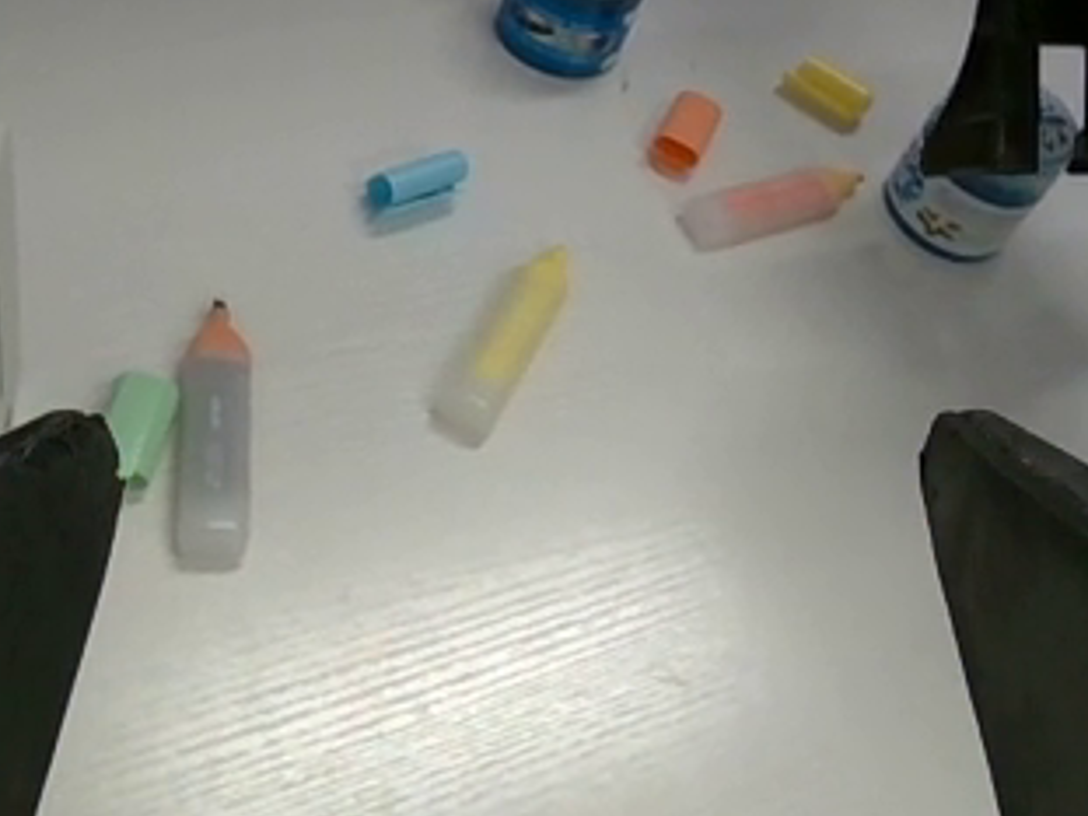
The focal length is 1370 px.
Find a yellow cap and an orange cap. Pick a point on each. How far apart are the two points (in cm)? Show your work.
Yellow cap: at (827, 92), depth ≈ 68.2 cm
Orange cap: at (687, 127), depth ≈ 63.0 cm
Gap in the image plane ≈ 7.8 cm
Depth gap = 68.2 - 63.0 = 5.2 cm
Straight-line distance = √(gap in the image plane² + depth gap²) = √(7.8² + 5.2²) = 9.4 cm
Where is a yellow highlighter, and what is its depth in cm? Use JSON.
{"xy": [484, 372], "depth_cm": 52.0}
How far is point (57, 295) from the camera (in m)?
0.496
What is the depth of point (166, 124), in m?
0.561
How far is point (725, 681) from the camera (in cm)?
47.9
